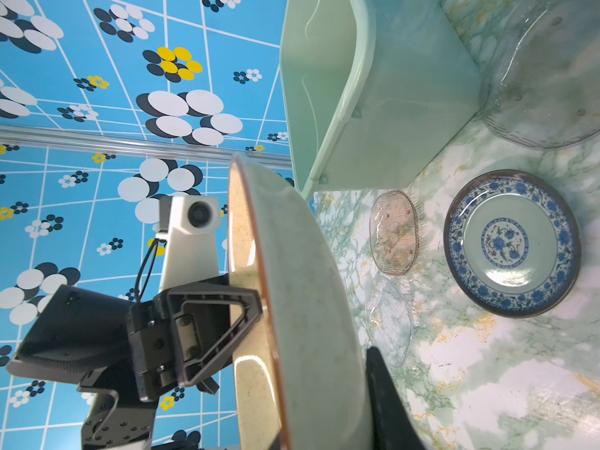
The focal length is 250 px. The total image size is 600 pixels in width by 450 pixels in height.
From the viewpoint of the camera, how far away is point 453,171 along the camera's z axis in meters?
0.326

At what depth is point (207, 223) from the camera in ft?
0.791

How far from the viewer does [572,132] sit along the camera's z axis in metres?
0.191

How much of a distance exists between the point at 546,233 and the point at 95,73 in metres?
0.904

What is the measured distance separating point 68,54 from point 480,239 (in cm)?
86.3

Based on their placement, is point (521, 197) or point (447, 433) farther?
point (447, 433)

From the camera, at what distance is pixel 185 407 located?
77.8cm

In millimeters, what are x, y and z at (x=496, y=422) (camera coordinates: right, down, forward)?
(234, 222, 269)

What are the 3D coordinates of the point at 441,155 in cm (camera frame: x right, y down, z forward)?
(21.3, -9.8, 34.4)

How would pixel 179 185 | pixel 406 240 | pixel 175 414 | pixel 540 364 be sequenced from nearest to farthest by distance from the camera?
pixel 540 364, pixel 406 240, pixel 175 414, pixel 179 185

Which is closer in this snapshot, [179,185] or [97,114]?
[97,114]

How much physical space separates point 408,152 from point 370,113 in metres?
0.113

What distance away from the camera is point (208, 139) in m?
0.903

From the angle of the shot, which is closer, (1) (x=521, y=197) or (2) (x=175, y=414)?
(1) (x=521, y=197)

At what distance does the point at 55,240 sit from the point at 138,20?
0.593m

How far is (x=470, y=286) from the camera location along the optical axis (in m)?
0.290

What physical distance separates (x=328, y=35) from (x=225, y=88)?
31.8cm

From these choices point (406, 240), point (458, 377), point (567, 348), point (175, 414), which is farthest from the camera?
point (175, 414)

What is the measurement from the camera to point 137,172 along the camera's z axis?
2.945 feet

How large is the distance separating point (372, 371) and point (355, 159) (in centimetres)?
28.0

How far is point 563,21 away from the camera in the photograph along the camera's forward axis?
0.642 feet

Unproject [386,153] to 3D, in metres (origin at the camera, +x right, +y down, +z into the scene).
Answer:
(0.120, -0.091, 0.324)

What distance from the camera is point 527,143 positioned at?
0.754 feet
